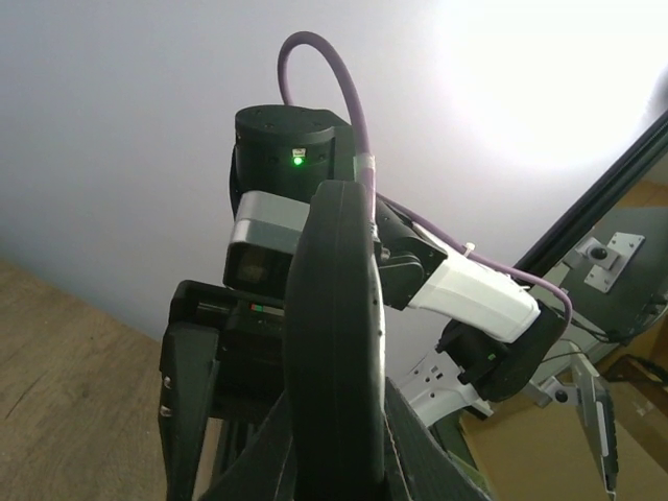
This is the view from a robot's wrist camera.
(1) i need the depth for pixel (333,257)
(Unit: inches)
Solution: 2.6
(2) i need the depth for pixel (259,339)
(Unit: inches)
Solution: 7.3
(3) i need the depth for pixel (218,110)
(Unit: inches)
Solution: 24.7
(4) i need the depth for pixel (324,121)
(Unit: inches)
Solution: 9.2
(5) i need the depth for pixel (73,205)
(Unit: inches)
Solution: 25.8
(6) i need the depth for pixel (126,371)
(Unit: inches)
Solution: 23.6
